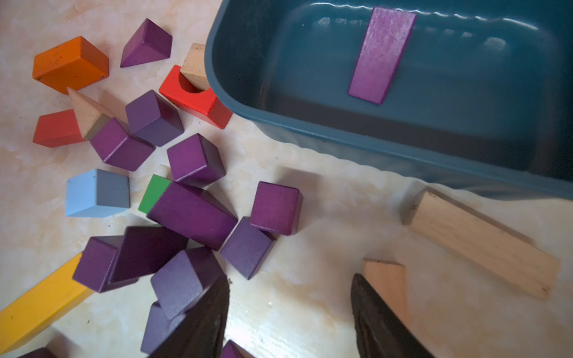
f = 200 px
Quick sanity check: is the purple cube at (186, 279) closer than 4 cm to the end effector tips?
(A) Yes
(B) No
(B)
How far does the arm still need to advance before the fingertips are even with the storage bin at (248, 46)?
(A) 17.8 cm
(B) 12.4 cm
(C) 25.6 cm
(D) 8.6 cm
(B)
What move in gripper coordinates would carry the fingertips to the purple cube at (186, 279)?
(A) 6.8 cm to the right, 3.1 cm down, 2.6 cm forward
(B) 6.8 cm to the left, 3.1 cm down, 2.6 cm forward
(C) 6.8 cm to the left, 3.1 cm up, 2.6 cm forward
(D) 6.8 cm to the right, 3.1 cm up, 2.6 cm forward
(B)
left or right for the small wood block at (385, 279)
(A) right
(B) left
(A)
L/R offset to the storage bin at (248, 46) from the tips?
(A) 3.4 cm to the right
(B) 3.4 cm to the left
(B)
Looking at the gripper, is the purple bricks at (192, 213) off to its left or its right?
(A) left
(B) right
(A)
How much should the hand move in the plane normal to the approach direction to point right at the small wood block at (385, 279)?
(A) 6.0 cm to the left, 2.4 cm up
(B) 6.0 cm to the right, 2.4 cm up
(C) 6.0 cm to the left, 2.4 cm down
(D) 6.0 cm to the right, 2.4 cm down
(D)
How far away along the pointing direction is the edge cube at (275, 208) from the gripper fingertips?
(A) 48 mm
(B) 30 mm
(A)
